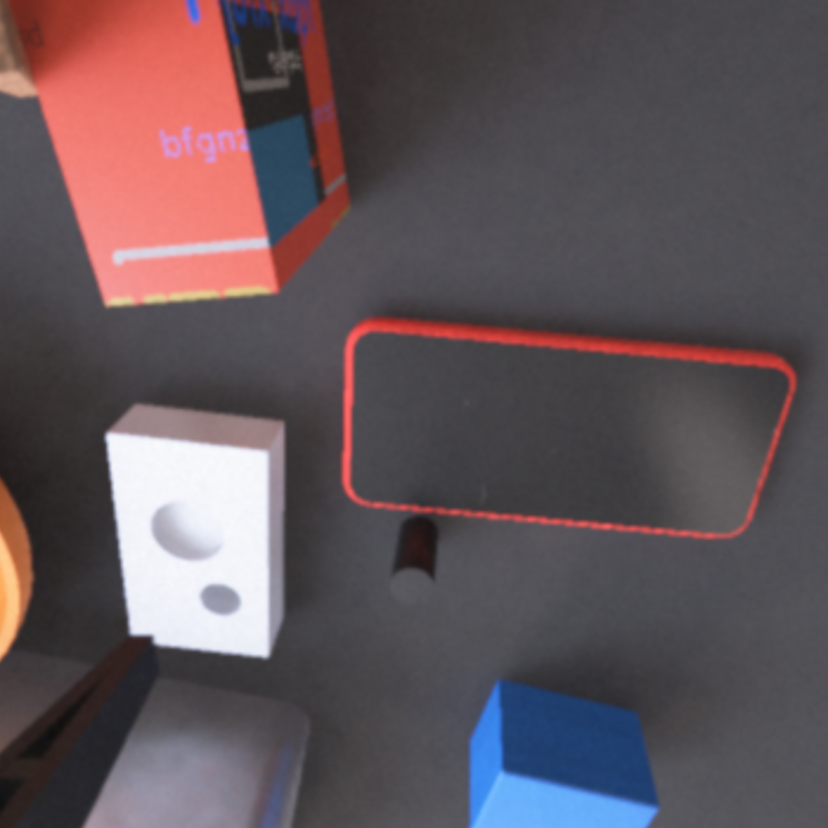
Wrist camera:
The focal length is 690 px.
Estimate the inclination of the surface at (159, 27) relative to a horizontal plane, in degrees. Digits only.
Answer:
0
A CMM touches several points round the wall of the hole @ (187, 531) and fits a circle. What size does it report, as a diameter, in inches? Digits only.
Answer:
1
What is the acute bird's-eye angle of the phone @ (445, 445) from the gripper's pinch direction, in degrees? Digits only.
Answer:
4
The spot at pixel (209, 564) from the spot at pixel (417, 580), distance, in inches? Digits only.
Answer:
3
